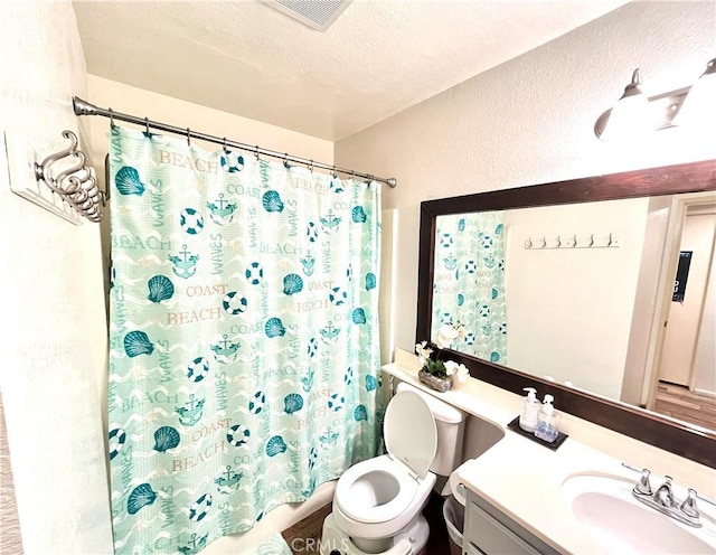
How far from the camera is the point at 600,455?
41.0 inches

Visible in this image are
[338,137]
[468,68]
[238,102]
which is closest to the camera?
[468,68]

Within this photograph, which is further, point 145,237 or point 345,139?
point 345,139

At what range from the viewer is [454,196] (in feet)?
5.05

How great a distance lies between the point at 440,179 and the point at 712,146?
0.98 metres

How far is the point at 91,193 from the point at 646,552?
2010mm

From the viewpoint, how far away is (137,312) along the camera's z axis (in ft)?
3.74

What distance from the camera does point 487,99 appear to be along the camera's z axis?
136 cm

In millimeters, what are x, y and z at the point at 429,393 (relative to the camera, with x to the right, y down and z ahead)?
(397, 647, 1542)

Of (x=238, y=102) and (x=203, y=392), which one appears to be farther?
(x=238, y=102)

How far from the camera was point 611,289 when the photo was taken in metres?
1.10

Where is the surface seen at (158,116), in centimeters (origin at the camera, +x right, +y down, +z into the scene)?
(-114, -92, 158)

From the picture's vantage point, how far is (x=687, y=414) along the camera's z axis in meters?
0.91

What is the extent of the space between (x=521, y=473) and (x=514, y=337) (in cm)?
61

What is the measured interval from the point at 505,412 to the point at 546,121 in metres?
1.32

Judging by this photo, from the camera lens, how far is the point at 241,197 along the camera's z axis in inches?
52.0

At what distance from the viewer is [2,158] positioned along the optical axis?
1.41 ft

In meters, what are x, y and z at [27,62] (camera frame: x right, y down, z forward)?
(-0.68, -0.44, 0.56)

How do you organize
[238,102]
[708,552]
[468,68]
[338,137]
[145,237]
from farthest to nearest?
[338,137] > [238,102] > [468,68] > [145,237] > [708,552]

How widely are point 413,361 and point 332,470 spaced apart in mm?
864

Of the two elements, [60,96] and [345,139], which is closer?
[60,96]

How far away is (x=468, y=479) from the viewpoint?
36.6 inches

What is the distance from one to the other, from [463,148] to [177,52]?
1.45 metres
